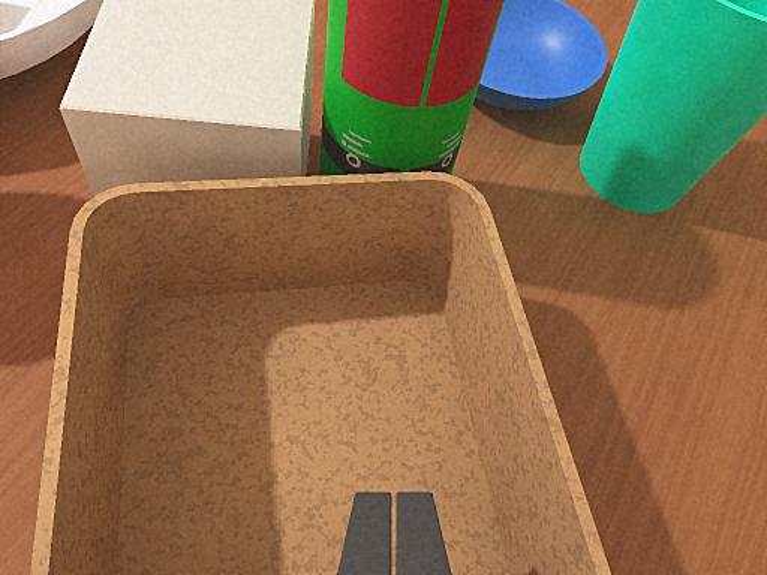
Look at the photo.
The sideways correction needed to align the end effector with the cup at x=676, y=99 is 108 mm to the right.
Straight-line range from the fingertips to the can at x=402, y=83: 125 mm.
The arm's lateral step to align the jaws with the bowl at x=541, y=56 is 82 mm to the right.
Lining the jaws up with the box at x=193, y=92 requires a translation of 65 mm to the left and 101 mm up.
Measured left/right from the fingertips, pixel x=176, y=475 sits 70 mm to the left.
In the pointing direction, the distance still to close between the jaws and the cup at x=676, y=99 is 124 mm.
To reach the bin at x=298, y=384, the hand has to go left.
